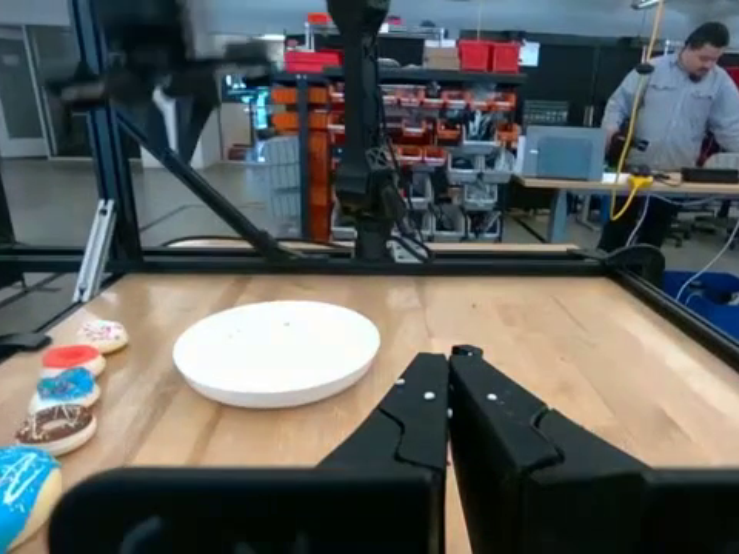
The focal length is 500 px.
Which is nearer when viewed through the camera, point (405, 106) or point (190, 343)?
point (190, 343)

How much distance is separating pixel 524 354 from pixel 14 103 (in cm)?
543.0

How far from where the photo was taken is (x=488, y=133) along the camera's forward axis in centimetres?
225.5

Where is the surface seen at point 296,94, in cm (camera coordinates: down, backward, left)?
(-94.1, -258.6, 37.5)

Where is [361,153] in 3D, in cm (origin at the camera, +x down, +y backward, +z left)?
(-16.9, -68.1, 1.1)

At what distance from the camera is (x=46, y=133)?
460.7cm

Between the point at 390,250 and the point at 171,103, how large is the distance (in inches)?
15.83

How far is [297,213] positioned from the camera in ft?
9.111

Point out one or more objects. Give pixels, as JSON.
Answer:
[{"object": "person", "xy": [679, 77]}]

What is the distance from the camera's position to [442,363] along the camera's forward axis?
95mm

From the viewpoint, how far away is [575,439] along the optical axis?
0.209 feet

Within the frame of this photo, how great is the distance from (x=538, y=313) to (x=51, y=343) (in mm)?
548

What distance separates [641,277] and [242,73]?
645 millimetres

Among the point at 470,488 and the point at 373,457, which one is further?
the point at 470,488

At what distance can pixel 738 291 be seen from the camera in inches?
97.80

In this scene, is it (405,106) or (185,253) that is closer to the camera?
(185,253)

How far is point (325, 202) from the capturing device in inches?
106.54

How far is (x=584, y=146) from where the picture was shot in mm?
2132
